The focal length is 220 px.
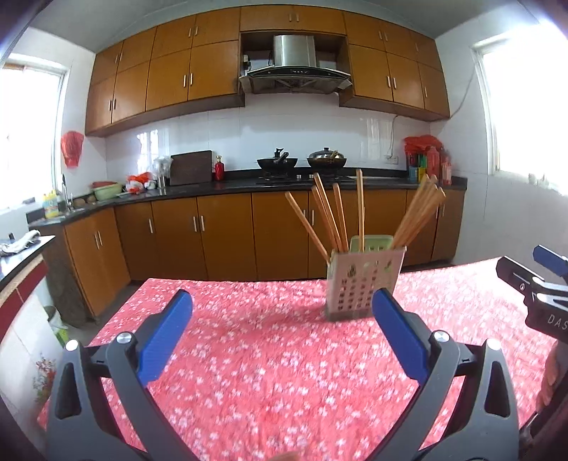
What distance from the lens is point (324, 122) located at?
5.979 ft

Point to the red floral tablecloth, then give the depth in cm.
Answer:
(269, 372), 26.6 cm

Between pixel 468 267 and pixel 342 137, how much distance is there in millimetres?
1697

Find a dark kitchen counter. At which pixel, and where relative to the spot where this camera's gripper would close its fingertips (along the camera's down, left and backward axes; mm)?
(248, 184), offset (-362, 244, -1361)

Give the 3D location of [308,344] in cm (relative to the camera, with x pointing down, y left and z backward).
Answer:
(18.5, -4.1, -32.2)

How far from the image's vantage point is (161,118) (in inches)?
65.54

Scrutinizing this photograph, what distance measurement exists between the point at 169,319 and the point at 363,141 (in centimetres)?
218.5

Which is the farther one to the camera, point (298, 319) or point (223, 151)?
point (223, 151)

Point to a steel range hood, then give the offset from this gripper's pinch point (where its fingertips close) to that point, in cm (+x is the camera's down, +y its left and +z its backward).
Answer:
[294,67], offset (-122.7, -8.2, -112.5)

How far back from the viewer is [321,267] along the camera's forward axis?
161.6 cm

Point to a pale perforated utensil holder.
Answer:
[363, 283]

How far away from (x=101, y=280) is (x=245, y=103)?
189.0 centimetres

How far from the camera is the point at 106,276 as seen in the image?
1213 millimetres

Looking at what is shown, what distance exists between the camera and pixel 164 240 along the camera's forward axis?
1.462 metres

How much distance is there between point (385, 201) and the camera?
4.876 feet

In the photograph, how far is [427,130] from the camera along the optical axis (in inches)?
73.40

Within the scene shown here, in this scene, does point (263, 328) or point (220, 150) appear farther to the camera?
point (220, 150)

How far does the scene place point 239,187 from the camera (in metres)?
1.402

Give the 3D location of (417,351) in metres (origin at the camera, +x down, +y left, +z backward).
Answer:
(0.045, -0.050, -0.061)

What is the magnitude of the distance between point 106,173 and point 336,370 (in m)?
2.683
